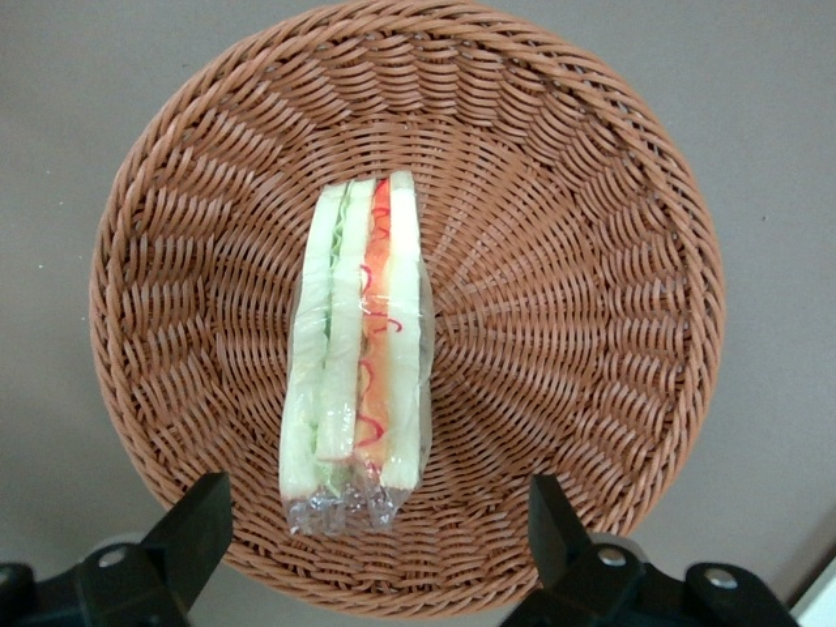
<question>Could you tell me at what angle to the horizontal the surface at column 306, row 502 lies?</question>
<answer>22 degrees.</answer>
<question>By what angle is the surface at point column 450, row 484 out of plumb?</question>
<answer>88 degrees.</answer>
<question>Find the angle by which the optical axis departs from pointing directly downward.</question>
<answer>10 degrees.</answer>
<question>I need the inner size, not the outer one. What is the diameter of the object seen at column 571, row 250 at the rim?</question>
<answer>272 millimeters.</answer>
